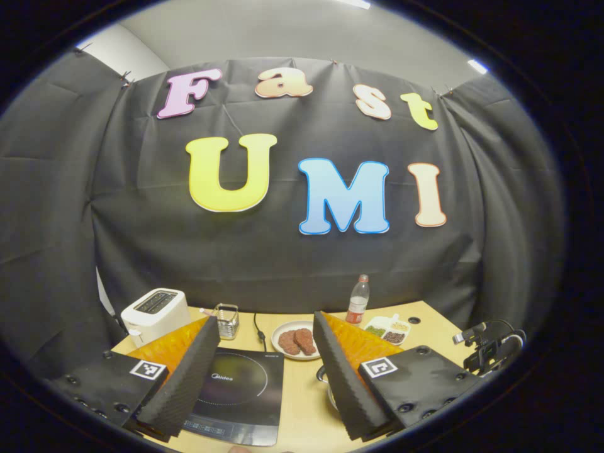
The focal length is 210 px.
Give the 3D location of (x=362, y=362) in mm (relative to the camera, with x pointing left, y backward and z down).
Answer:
(-38, -82, 81)

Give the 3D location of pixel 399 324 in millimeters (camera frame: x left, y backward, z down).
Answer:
(-379, -596, 394)

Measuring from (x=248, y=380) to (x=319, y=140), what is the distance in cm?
84.1

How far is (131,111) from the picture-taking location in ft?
1.689

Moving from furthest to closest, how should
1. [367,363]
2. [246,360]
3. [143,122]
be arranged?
[143,122] > [246,360] > [367,363]

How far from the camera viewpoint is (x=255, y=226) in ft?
2.209

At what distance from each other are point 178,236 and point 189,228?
60 mm

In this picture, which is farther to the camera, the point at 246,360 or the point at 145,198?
the point at 145,198

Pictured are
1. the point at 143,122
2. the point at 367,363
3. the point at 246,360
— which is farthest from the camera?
the point at 143,122

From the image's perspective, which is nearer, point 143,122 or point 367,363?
point 367,363

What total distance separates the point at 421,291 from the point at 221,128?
3.777 feet

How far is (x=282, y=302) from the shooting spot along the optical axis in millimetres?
745

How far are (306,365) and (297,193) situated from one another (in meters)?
0.607

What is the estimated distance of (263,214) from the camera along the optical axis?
26.34 inches

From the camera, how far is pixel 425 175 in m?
0.675

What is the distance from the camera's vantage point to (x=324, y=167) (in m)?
0.665

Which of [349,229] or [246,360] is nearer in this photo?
[246,360]

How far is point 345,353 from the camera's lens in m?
0.092

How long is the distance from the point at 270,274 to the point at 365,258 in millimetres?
367

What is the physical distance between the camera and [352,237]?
72.0 cm

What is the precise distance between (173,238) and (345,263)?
2.170 feet

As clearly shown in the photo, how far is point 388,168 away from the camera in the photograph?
695 mm

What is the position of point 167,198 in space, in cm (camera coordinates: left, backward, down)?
(49.1, -61.4, -12.2)
